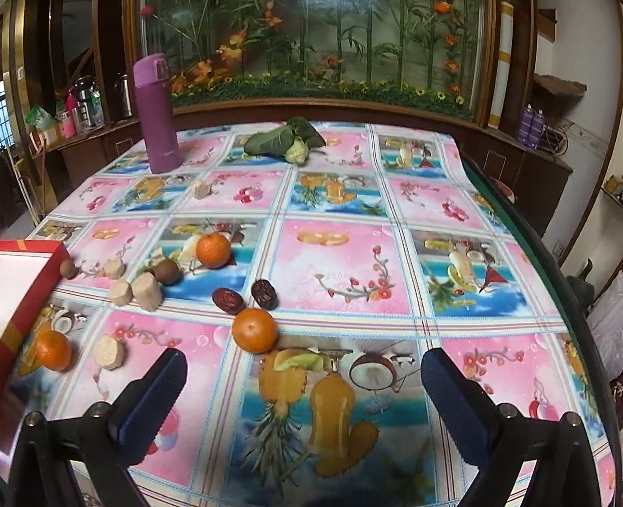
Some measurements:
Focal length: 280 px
Q1. Depth of the point at (160,130) from the viewer, in cm?
A1. 39.9 centimetres.

Q2. Depth of the point at (477,121) from the viewer, in cm?
A2. 109.0 centimetres.

Q3. Depth of the point at (151,467) from the viewer, in cm?
A3. 11.1 centimetres.

Q4. Depth of the point at (164,149) from the viewer, in cm?
A4. 42.2 centimetres.

Q5. Depth of the point at (141,75) from the viewer, in cm?
A5. 32.0 centimetres.

Q6. Depth of the point at (115,132) from the viewer, in cm?
A6. 113.1 centimetres.

Q7. What's the range from the camera to the point at (513,236), in cm?
A7. 32.1 centimetres.

